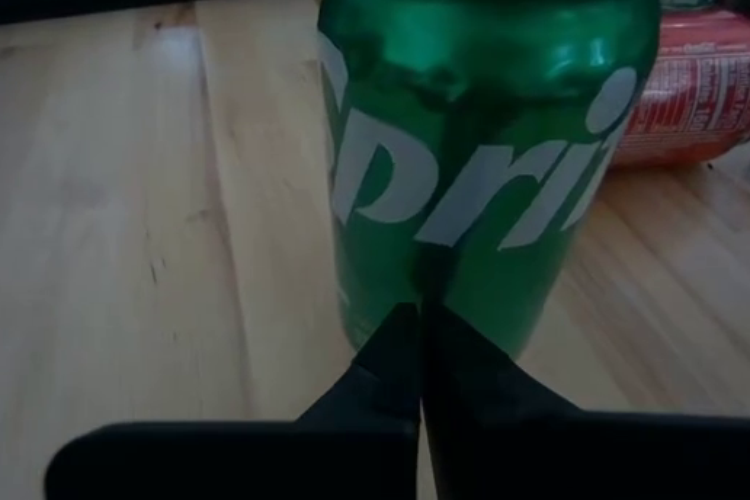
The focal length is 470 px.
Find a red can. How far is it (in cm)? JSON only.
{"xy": [714, 98], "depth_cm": 18.6}
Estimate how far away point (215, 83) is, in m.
0.29
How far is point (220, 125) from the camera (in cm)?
25.7
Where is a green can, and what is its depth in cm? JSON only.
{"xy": [484, 73], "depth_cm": 7.8}
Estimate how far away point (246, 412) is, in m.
0.15
